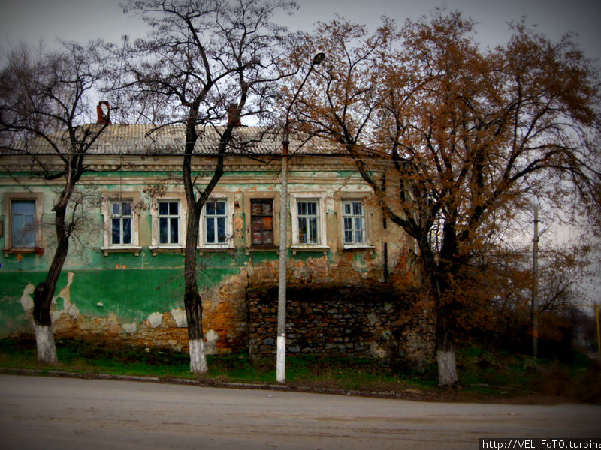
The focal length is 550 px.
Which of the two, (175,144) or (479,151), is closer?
(479,151)

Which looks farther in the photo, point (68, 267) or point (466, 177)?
point (68, 267)

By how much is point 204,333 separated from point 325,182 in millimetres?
7266

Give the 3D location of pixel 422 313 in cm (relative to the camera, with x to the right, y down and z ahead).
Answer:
(417, 301, 1895)

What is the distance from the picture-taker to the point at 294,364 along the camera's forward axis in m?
17.9

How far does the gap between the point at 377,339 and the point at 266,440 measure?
37.2ft

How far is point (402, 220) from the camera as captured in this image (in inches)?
645

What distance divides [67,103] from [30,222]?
16.9 feet

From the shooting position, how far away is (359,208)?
2169 cm

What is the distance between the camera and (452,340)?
16486 millimetres

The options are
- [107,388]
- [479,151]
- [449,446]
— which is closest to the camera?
[449,446]

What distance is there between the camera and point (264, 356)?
1855 centimetres

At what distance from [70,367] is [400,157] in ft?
37.1

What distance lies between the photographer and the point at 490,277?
1620 cm

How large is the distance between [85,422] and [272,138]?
1259 centimetres

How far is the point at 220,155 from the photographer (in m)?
16.5

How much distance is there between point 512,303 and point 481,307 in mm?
2192

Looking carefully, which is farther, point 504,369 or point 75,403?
point 504,369

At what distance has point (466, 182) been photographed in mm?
16087

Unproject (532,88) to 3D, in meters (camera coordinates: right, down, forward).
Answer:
(6.72, -3.96, 16.19)

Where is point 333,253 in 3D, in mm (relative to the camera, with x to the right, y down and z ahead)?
(1276, 1106, 21135)

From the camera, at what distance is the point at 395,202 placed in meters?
16.9

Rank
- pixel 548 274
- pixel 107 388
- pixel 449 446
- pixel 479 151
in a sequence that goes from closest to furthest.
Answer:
pixel 449 446 < pixel 107 388 < pixel 479 151 < pixel 548 274
